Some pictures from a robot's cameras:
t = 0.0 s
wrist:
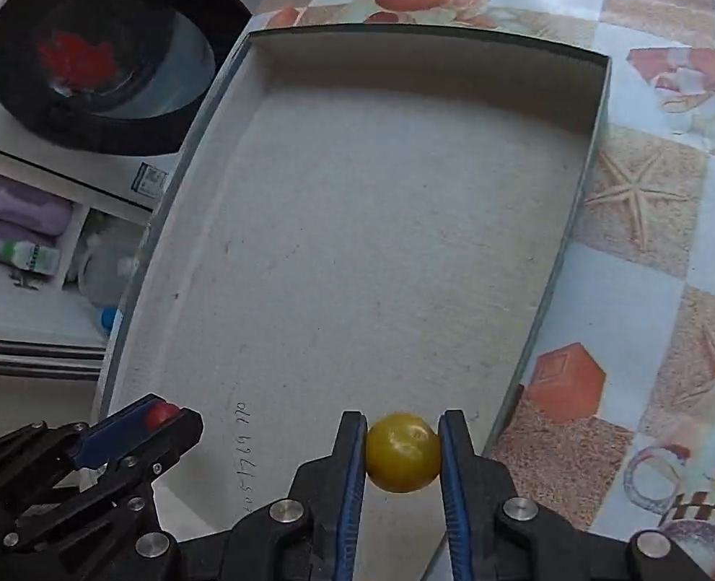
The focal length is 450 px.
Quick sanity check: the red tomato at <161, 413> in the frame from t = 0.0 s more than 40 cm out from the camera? no
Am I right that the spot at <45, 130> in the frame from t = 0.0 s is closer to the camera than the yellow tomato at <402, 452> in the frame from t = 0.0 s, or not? no
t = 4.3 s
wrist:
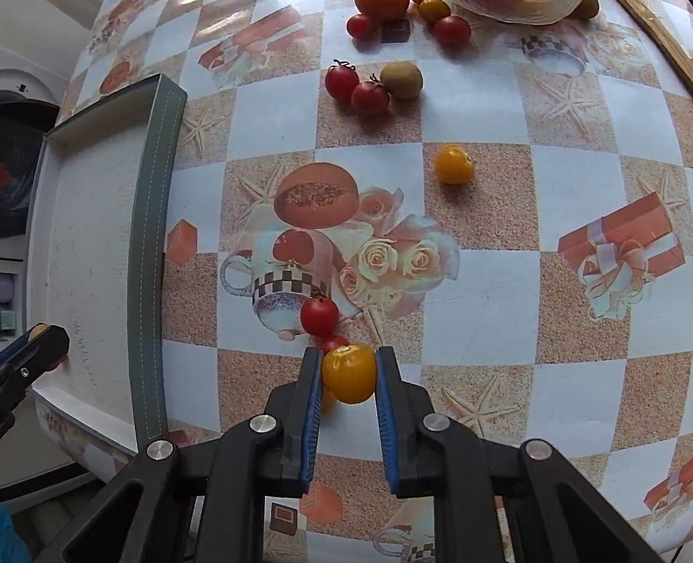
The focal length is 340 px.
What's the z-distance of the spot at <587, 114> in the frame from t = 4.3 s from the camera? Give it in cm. 15.8 cm
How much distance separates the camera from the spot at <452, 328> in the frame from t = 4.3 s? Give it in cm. 17.8 cm
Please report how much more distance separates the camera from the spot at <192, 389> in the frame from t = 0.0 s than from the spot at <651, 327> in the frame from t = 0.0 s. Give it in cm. 9.6 cm
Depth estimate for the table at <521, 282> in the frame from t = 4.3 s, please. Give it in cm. 16.9 cm
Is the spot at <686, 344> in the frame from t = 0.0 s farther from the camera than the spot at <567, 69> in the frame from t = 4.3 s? no
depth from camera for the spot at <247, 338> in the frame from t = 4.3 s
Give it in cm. 20.8 cm
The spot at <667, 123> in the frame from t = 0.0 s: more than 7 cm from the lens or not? yes
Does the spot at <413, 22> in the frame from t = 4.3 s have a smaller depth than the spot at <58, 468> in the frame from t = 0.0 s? no
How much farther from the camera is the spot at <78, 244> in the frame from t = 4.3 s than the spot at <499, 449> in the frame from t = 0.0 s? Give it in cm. 8.5 cm
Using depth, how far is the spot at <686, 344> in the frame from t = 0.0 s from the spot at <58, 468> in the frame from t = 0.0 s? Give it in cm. 27.6 cm
